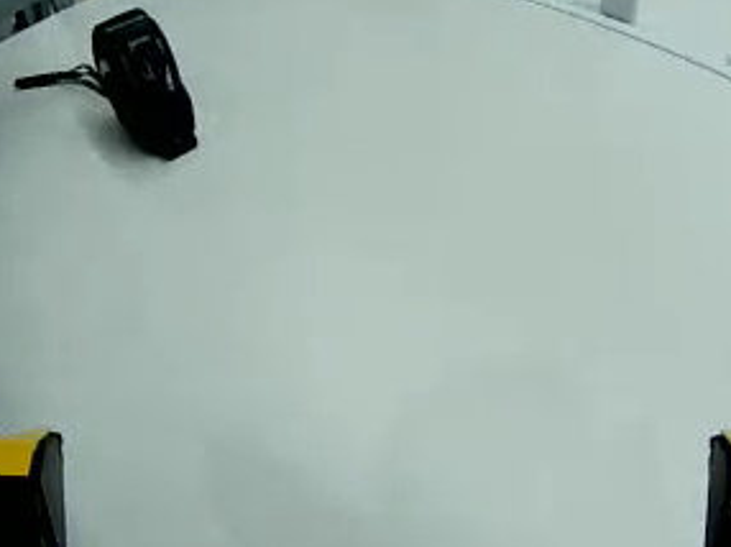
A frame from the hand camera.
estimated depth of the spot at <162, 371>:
23.7 cm
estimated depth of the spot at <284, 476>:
20.3 cm
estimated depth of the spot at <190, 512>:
19.3 cm
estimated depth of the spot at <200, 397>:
22.8 cm
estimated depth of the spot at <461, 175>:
31.5 cm
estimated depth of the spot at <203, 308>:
25.9 cm
